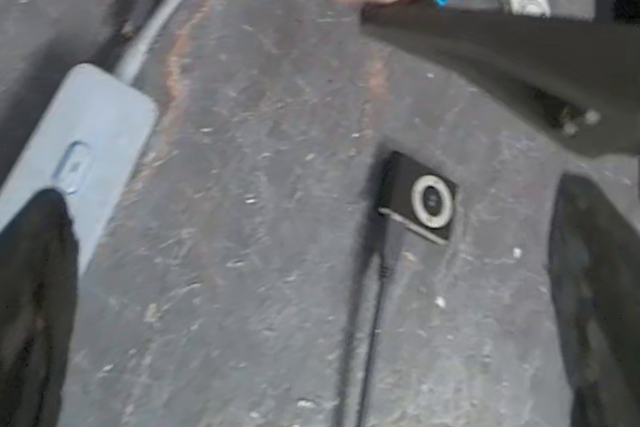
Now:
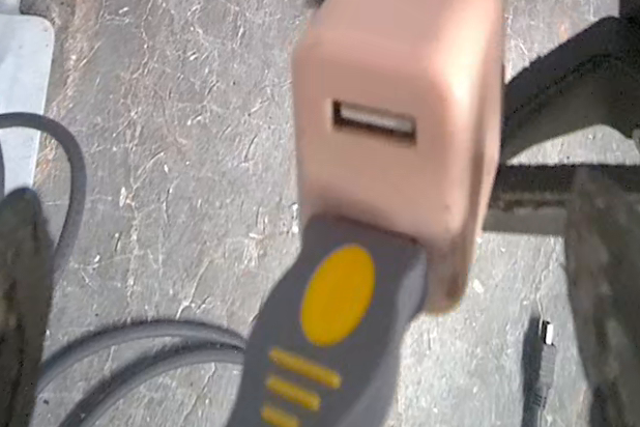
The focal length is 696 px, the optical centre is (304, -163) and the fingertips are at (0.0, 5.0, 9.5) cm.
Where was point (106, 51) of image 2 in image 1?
[179, 161]
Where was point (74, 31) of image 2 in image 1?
[160, 131]
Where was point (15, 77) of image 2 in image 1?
[113, 139]
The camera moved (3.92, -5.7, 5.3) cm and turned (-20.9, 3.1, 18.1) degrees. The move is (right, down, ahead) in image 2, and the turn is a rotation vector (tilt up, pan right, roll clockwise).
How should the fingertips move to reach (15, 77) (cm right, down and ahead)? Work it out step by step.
In image 1: (113, 139)
Lens distortion: small
Corrected for the turn = (113, 139) rotated by (20.9, -3.1, -18.1) degrees = (150, -81)
Disparity in y = -81 − 77 = -158 px
Pixels from centre = -81 − (-163) = 82 px
Depth = (focal length × move down − pixels from centre × move ahead) / disparity = (696 × (-5.7) − 82 × 5.3) / (-158) = (-3967.2 − 434.6) / (-158) = -4401.8 / (-158) = 27.9 cm
Right of the camera ≈ -11.6 cm
Down from the camera ≈ 9.0 cm
Offset = (right, down, depth) − fingertips = (-11.6, 9.0, 27.9) − (0.0, 5.0, 9.5) = (-11.6, 4.0, 18.4) cm
Would the fingertips close on that exact spot? no
